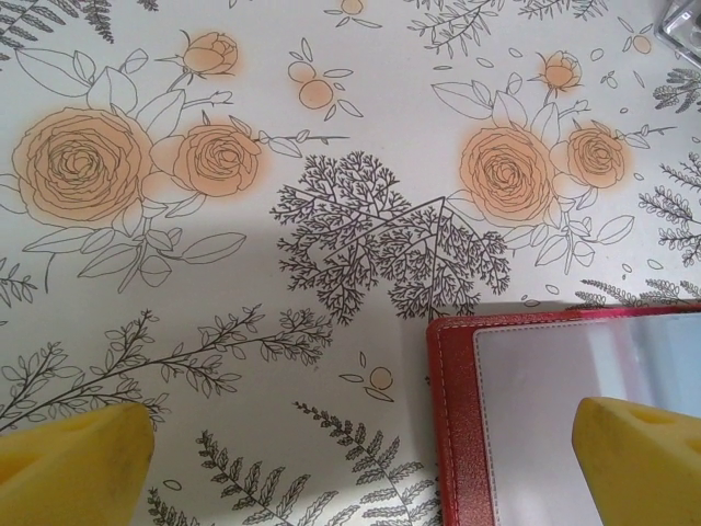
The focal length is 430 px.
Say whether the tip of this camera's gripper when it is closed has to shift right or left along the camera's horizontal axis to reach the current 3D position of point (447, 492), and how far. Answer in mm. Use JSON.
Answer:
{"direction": "right", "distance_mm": 27}

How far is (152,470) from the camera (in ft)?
0.397

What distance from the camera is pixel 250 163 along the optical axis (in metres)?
0.145

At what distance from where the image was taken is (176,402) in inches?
4.95

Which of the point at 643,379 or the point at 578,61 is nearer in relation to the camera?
the point at 643,379

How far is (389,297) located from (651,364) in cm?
10.0

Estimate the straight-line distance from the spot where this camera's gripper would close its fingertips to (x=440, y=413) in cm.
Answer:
5.0

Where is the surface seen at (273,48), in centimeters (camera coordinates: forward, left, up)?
(15.5, 3.0, 7.9)

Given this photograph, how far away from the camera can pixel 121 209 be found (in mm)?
134

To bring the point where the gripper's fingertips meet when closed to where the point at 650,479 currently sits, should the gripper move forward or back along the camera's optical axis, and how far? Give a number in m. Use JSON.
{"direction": "back", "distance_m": 0.018}

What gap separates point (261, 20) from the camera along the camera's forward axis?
0.157 meters

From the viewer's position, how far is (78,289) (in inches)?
4.99

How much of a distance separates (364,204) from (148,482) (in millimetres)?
108

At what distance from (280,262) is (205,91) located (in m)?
0.066

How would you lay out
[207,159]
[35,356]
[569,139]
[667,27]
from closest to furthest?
[35,356] < [207,159] < [569,139] < [667,27]

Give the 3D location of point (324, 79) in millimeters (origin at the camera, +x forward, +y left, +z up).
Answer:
(156, 11, 68)

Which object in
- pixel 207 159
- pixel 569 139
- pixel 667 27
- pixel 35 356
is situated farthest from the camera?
pixel 667 27

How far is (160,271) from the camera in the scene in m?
0.132

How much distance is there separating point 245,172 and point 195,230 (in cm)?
2.6

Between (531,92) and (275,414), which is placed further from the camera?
(531,92)

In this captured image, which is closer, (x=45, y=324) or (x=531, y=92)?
(x=45, y=324)

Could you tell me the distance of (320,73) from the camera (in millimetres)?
157

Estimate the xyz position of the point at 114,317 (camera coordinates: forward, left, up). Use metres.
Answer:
(0.127, 0.072, -0.016)

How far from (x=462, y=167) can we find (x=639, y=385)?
3.98 inches

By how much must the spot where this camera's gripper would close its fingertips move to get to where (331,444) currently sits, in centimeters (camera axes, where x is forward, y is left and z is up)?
(3.8, 0.9, -2.1)

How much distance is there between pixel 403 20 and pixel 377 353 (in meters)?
0.130

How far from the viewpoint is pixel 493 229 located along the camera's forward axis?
0.157 meters
